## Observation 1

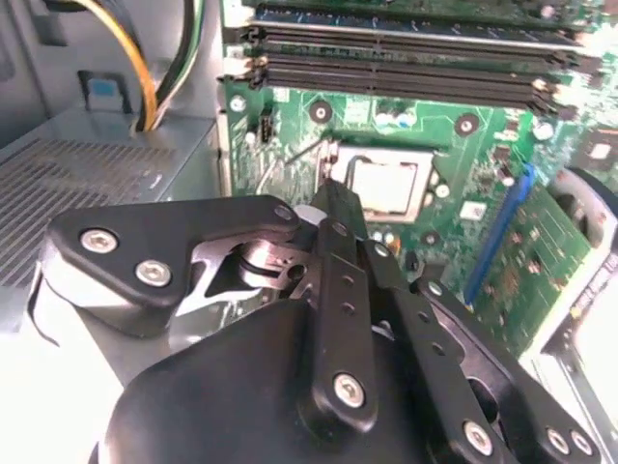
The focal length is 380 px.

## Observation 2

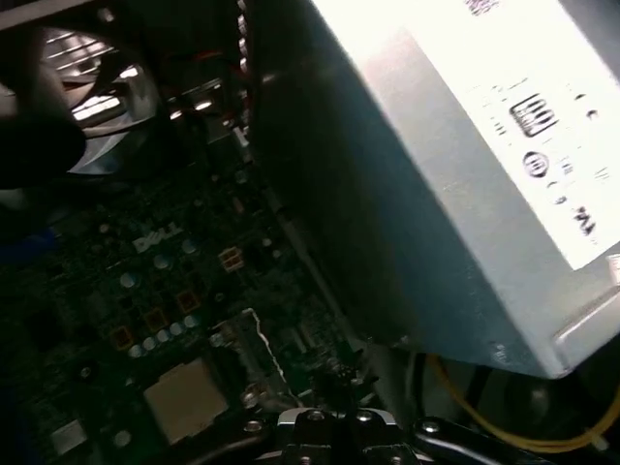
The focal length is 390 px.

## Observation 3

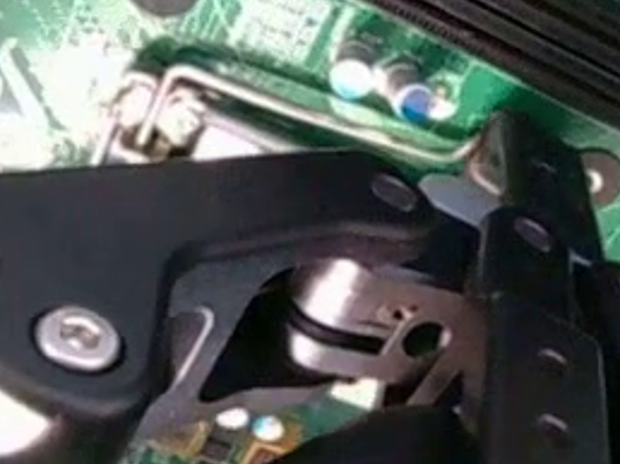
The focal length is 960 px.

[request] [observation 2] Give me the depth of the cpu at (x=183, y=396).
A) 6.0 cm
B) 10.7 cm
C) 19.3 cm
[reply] C) 19.3 cm
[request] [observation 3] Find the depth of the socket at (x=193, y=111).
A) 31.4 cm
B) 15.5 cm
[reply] B) 15.5 cm
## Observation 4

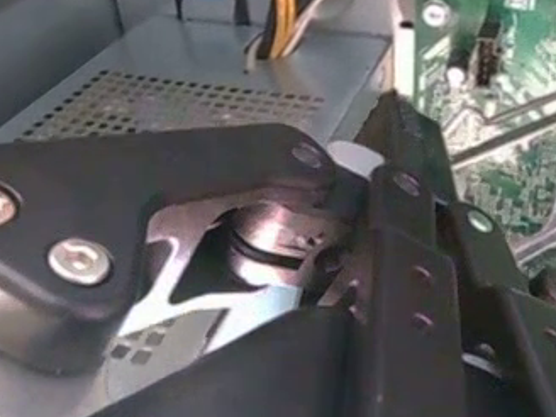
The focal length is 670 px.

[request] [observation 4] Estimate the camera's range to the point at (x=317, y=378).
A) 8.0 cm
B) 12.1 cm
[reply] A) 8.0 cm
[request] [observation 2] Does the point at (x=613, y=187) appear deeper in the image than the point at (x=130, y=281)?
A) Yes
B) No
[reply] B) No
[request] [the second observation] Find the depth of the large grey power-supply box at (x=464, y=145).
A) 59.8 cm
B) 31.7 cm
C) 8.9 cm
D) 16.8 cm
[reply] C) 8.9 cm
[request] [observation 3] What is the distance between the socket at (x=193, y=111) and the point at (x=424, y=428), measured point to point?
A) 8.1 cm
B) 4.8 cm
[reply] A) 8.1 cm
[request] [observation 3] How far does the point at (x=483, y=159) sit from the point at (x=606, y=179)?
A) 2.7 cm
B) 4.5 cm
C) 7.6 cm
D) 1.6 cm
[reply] A) 2.7 cm
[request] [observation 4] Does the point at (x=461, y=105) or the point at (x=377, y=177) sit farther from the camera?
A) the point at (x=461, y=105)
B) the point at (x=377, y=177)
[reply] A) the point at (x=461, y=105)
